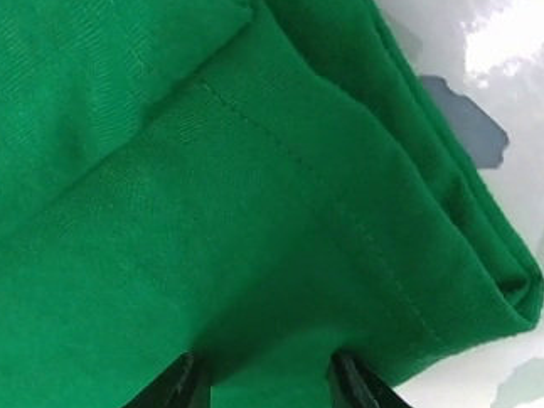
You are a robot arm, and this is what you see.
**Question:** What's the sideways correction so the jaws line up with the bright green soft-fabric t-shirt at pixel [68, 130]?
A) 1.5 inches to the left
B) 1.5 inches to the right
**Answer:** A

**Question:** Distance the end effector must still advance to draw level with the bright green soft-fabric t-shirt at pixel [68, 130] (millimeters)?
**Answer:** 19 millimeters.

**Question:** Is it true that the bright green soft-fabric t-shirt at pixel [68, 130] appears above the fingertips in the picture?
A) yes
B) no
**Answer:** A

